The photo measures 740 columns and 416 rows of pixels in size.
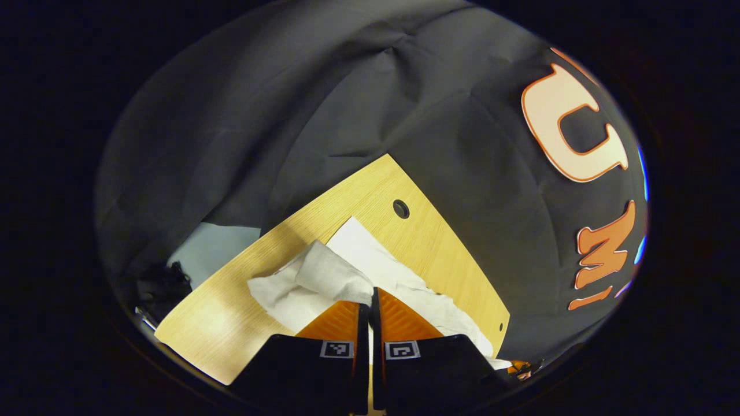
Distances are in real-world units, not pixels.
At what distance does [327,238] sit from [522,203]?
1.628 ft

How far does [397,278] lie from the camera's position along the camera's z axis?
14.05 inches

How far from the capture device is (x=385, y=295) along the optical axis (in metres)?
0.122

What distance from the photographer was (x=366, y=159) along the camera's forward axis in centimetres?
52.8

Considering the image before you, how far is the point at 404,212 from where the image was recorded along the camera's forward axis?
1.585 ft

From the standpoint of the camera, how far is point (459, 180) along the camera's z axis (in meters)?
0.479

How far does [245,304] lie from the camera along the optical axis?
18.4 centimetres

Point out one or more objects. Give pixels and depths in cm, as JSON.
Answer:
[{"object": "wooden table", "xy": [439, 242], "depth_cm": 51.5}]

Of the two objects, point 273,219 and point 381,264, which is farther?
point 273,219

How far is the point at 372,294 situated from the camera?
0.409ft

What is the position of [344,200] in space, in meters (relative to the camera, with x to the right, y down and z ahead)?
(-0.051, -0.028, 0.387)

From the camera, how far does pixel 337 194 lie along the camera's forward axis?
383 mm

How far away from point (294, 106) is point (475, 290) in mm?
839

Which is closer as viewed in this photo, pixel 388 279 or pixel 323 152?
pixel 388 279

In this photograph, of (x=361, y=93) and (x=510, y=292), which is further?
(x=510, y=292)

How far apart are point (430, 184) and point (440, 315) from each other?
17.02 inches

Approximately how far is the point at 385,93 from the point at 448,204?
411 millimetres

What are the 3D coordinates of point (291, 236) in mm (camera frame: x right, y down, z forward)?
(-128, 46, 281)
